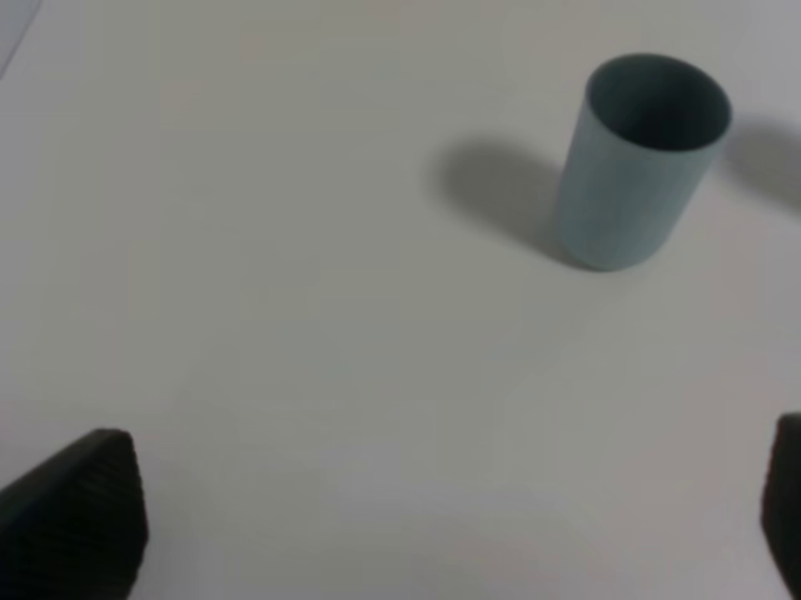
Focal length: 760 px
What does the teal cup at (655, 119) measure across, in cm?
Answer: It measures about 5.8 cm.
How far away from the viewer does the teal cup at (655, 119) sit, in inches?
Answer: Its depth is about 14.2 in.
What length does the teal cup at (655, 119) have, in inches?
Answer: Somewhere around 4.0 in.
